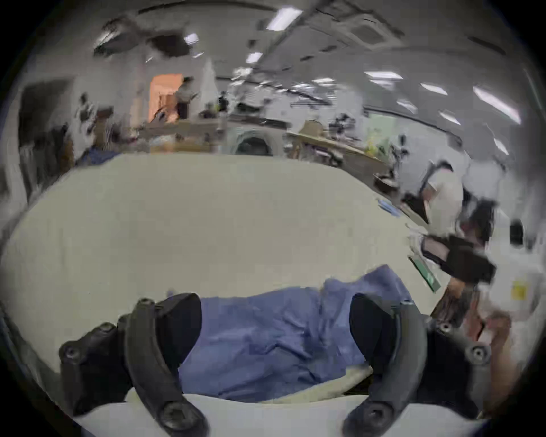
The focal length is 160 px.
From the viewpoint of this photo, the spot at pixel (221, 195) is 49.9 cm away.
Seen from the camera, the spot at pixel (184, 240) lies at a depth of 30.0 cm.
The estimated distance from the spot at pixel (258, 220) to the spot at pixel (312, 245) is 15.4 cm.
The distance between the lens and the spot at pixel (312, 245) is 39.7 cm.
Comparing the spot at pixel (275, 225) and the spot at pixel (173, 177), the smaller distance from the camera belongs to the spot at pixel (275, 225).
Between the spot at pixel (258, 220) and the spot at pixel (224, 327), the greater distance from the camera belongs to the spot at pixel (258, 220).
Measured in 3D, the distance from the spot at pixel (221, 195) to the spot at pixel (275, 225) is 20.6 cm.
